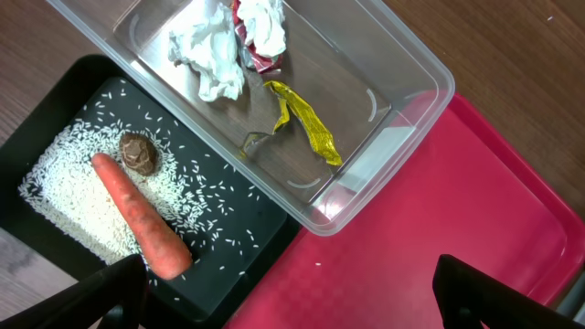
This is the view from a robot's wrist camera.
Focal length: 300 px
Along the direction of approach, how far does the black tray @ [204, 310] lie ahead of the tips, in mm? It's 156 mm.
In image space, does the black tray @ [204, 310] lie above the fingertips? No.
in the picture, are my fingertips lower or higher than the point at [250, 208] In the picture, the fingertips appear lower than the point at [250, 208].
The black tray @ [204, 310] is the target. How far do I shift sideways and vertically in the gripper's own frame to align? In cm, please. It's 10.0 cm left and 22.2 cm down.
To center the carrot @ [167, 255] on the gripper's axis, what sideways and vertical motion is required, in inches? You'd move 4.8 in left and 5.3 in down.
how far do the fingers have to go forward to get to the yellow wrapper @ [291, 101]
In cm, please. Close to 22.4 cm.
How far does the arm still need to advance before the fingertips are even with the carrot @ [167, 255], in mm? Still 151 mm.
